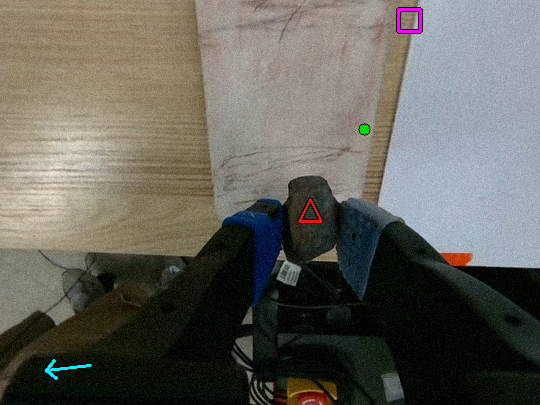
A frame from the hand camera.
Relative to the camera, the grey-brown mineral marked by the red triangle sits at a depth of 136 millimeters.
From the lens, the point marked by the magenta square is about 119 millimeters away.
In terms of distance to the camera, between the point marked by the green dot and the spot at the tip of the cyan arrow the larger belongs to the point marked by the green dot.
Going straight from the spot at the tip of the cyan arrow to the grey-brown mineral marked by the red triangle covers 102 millimeters.
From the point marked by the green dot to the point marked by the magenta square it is 41 millimeters.
